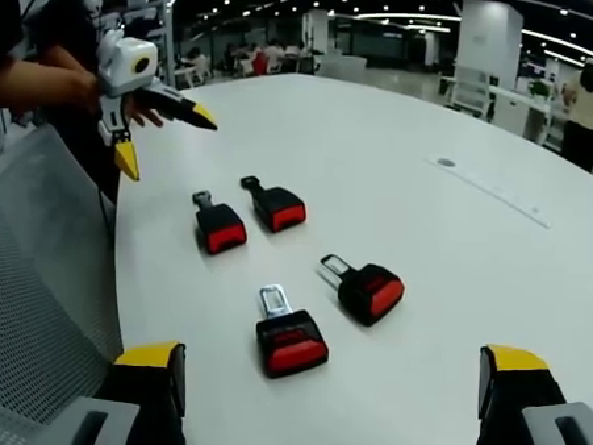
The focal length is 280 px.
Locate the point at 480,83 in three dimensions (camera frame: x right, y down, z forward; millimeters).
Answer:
(1881, -1439, 2160)

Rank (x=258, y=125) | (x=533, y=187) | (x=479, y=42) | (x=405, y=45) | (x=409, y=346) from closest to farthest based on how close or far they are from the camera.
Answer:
1. (x=409, y=346)
2. (x=533, y=187)
3. (x=258, y=125)
4. (x=479, y=42)
5. (x=405, y=45)

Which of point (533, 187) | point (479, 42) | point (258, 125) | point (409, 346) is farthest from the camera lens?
point (479, 42)

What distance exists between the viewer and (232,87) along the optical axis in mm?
1366

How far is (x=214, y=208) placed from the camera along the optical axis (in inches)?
13.99

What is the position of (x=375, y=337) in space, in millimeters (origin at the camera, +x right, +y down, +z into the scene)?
(69, 104, 228)

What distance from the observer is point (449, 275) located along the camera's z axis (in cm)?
27.6

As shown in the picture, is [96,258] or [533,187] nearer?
[96,258]

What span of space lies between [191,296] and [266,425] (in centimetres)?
15.5

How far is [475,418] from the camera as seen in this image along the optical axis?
14.8 centimetres

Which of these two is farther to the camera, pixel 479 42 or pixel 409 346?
pixel 479 42

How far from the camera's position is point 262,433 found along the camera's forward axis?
0.16m

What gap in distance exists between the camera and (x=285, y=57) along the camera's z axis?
15.551ft

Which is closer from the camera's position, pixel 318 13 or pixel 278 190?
pixel 278 190

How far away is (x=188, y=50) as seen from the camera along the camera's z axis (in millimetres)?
5500

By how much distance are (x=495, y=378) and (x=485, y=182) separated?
1.646 ft

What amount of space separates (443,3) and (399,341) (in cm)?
695.8

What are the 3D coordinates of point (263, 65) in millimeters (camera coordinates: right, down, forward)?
(-691, -3008, 4745)

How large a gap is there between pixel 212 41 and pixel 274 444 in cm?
746.7

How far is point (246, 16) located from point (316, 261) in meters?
7.41

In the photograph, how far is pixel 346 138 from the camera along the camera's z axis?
62.4 cm

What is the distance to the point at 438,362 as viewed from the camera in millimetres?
198

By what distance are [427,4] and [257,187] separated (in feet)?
22.75
